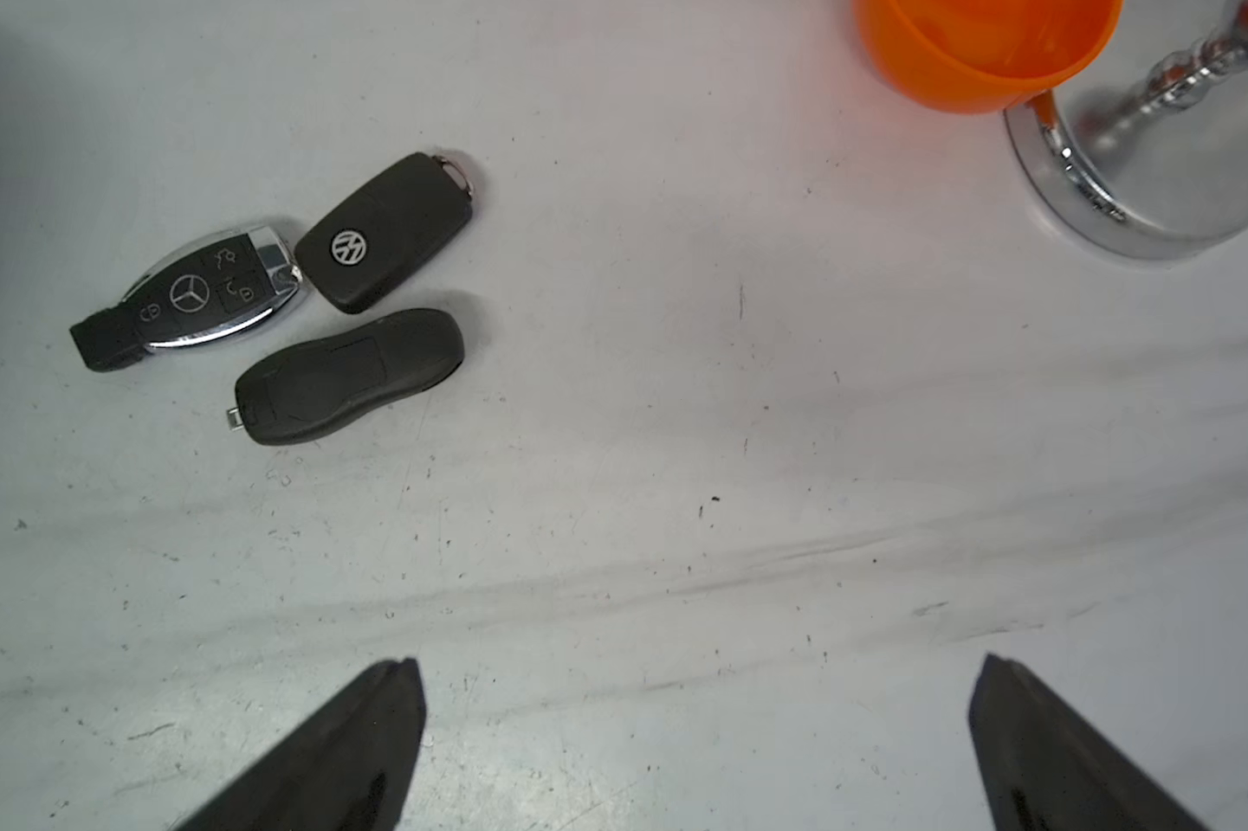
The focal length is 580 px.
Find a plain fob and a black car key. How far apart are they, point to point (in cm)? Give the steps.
Plain fob: at (387, 228), depth ≈ 24.9 cm
Black car key: at (312, 388), depth ≈ 23.4 cm
Difference in the image plane ≈ 6.7 cm
Depth difference = 24.9 - 23.4 = 1.5 cm
Straight-line distance = sqrt(difference in the image plane^2 + depth difference^2) = sqrt(6.7^2 + 1.5^2) = 6.9 cm
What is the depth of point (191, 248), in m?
0.255
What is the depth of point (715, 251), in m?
0.261
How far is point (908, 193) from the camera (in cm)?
26.3
